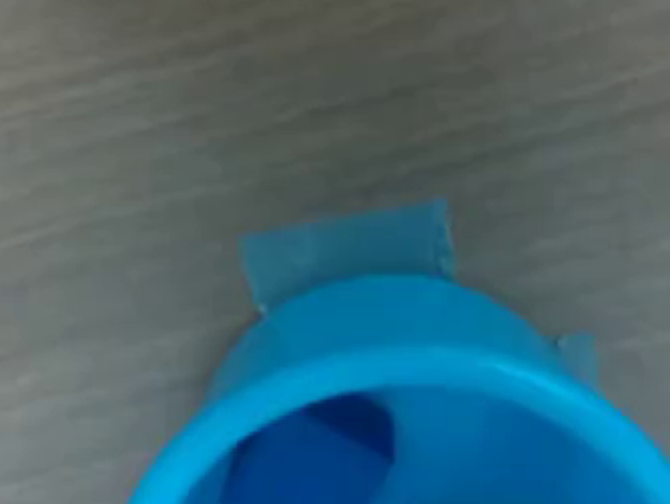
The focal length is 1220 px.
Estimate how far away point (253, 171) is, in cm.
25.4
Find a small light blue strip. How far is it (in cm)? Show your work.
Location: (291, 262)
Edges: (244, 273), (450, 238)
Apparent size = √((450 - 244)² + (273 - 238)²) = 209 px
True size ≈ 4.4 cm
Depth = focal length × true size / apparent size = 1220 × 4.4 / 209 = 25.7 cm
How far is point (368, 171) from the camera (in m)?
0.254
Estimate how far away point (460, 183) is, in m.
0.254
